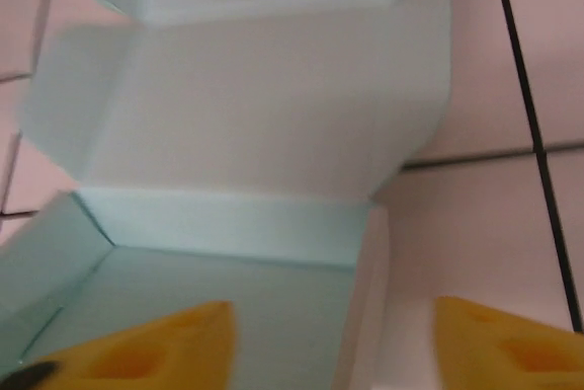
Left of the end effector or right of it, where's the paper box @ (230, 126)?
left

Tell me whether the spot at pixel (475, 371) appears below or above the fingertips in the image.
below

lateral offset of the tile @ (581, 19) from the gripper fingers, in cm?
right: 11.4cm

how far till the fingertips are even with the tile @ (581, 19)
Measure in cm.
~12.3cm

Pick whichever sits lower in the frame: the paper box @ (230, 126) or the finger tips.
the finger tips

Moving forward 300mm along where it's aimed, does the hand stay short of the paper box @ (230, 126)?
no

